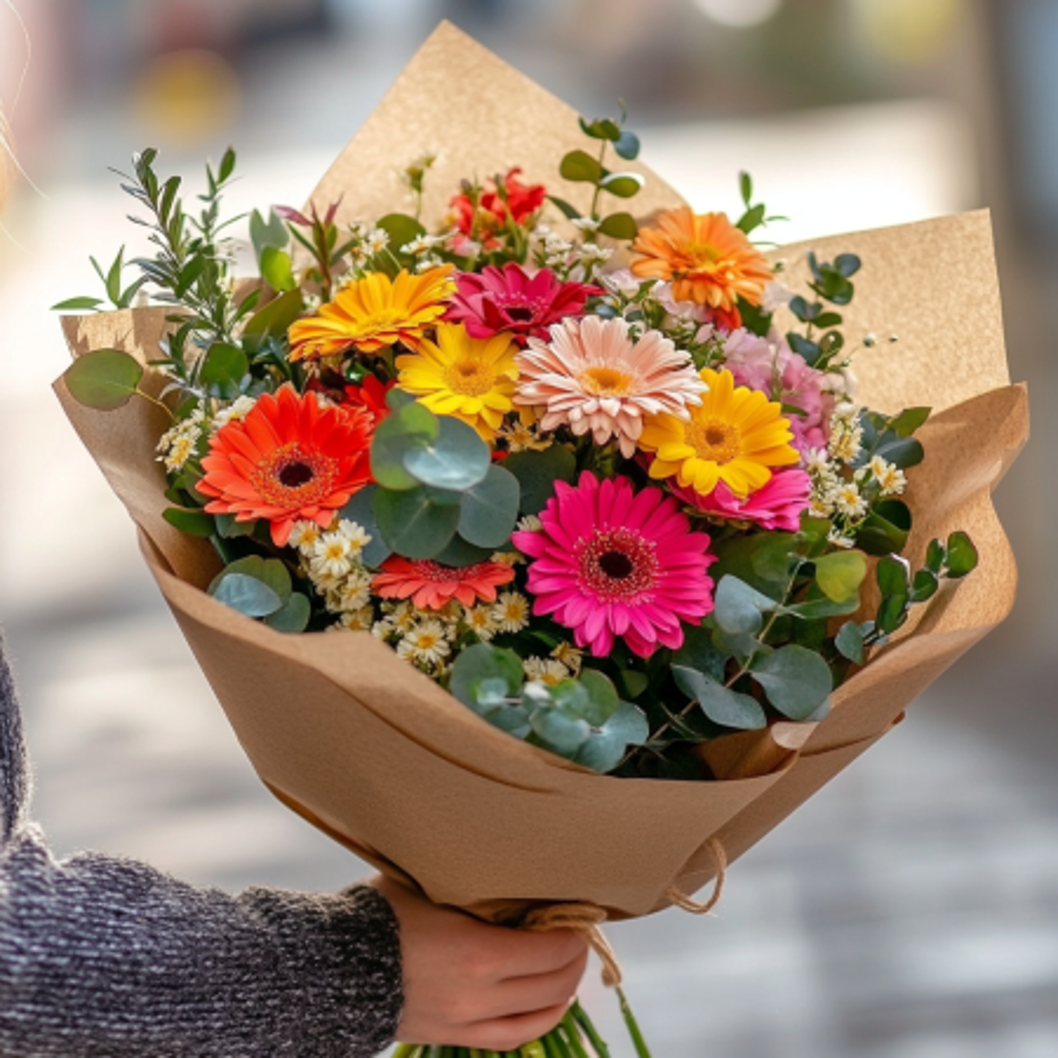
What's the depth of the peach gerbera daisy @ (605, 379) in this frame? Answer in cm. Digits only.
98.0

What's the depth of the tied string bow @ (598, 918) in this frame? Answer in cm. Digits only.
108.0

What's the depth of the pink gerbera daisy @ (617, 565) in this frame? Answer in cm. Digits only.
96.9

What's the depth of the point at (786, 668) in this frame? Answer in cm. Digits only.
96.8

What's the depth of the point at (290, 464) in this frame? Answer in cm. Digits only.
98.4

What's the depth of the point at (682, 440) in this frame? Answer in cm. Digits only.
98.3

depth from camera for the point at (953, 429)
Answer in cm. Digits only.
113.2

